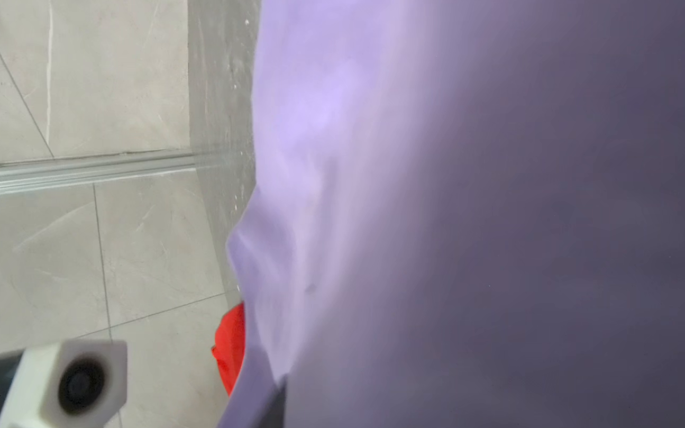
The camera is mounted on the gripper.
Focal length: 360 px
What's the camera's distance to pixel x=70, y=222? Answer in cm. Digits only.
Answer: 67.4
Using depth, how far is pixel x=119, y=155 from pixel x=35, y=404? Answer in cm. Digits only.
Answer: 69.1
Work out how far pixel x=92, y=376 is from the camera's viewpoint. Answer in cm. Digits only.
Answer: 16.1
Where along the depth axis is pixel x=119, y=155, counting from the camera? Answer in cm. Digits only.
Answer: 72.3
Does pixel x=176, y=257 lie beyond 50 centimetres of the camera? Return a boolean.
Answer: true
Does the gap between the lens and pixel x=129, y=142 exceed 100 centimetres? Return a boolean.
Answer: false
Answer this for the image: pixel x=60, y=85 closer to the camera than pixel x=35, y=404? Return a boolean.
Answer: false
